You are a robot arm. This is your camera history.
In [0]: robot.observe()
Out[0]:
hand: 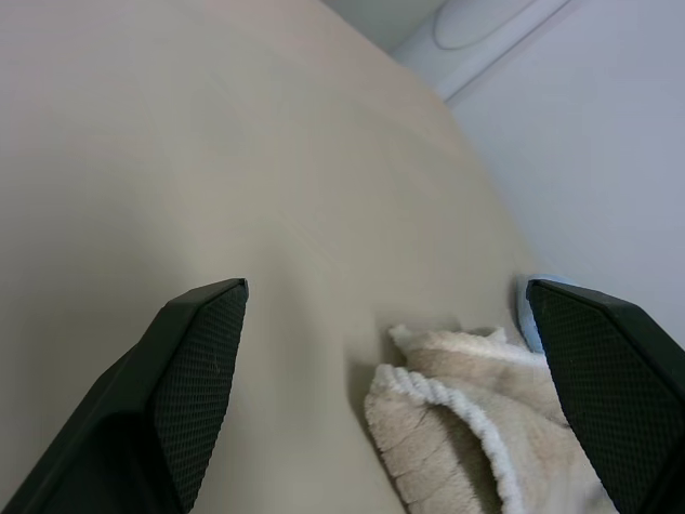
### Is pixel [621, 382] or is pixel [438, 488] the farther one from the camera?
pixel [438, 488]

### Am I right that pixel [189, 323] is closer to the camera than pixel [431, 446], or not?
Yes

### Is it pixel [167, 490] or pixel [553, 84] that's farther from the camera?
pixel [553, 84]

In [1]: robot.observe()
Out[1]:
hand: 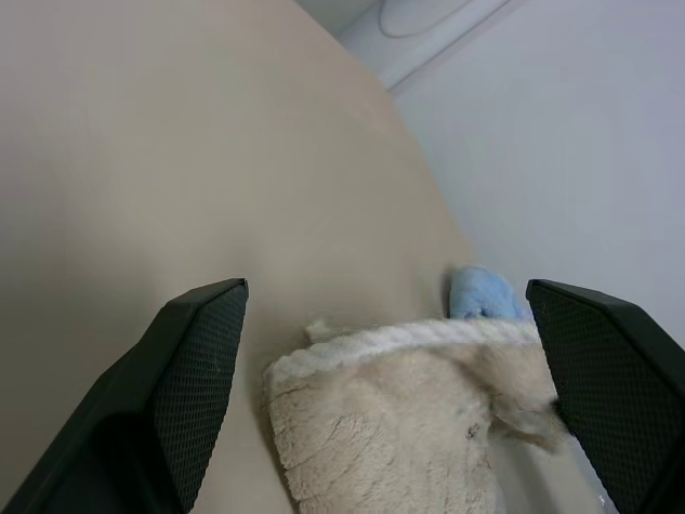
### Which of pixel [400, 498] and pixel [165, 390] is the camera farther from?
pixel [400, 498]

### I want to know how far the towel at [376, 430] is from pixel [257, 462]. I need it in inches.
1.8

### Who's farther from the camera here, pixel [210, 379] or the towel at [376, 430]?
towel at [376, 430]

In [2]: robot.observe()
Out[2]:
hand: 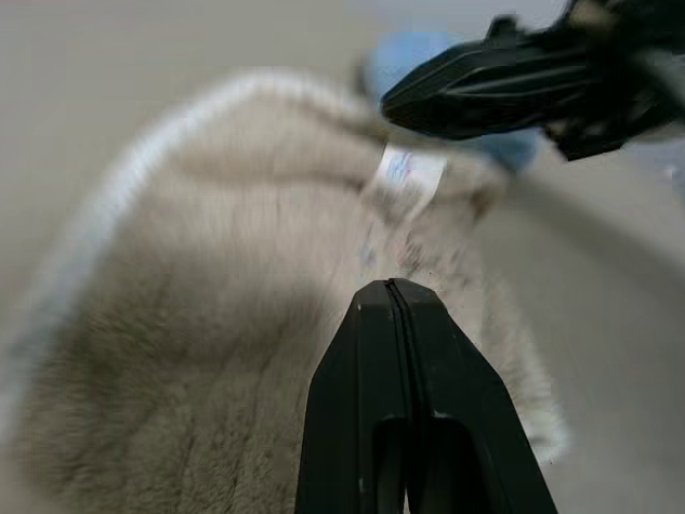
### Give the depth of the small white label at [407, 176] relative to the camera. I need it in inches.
7.1

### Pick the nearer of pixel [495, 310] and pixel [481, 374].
pixel [481, 374]

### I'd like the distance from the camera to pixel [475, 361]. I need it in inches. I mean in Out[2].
2.6

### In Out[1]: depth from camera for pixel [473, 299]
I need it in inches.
15.9

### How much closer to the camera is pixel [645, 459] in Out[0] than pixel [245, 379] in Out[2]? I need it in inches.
1.6

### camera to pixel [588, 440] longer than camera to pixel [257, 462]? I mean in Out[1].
No

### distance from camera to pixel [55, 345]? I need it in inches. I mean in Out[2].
3.6

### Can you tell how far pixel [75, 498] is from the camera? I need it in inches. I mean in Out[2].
3.1

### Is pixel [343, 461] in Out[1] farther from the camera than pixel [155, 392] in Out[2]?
Yes

